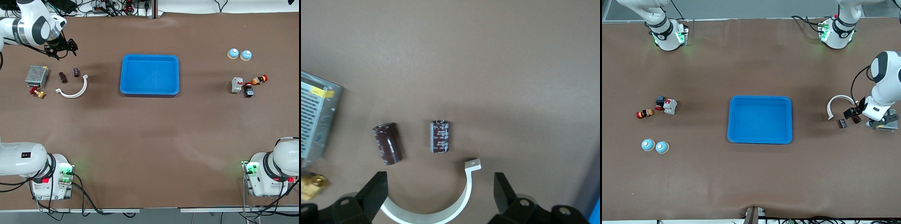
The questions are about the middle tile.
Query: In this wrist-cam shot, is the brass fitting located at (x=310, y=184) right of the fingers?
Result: No.
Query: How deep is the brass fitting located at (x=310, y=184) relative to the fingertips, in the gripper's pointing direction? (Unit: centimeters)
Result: 12.1
